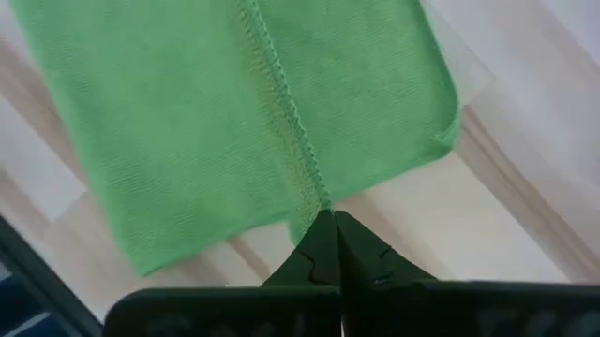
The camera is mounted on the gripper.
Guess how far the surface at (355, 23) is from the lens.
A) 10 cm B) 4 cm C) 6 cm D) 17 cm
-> D)
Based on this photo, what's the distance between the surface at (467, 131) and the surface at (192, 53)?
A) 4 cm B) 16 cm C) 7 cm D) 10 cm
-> B)
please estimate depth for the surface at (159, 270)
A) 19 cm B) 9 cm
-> A)
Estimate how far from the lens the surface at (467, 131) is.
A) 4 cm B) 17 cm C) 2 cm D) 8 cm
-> B)
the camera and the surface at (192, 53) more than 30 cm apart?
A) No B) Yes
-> A)
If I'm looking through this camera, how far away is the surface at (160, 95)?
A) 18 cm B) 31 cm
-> A)
